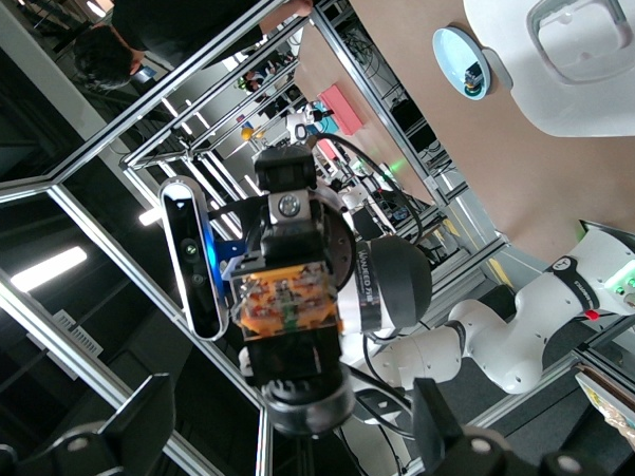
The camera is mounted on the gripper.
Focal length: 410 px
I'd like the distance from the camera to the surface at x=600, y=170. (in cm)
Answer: 76.3 cm from the camera.
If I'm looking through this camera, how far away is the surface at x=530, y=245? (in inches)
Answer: Its depth is about 54.0 in.
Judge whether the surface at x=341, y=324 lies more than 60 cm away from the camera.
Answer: Nope
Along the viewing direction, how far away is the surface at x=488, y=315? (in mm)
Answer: Close to 881 mm.
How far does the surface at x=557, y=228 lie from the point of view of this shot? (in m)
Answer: Looks like 1.098 m.
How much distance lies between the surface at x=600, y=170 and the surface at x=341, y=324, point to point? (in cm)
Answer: 74.2 cm or so.
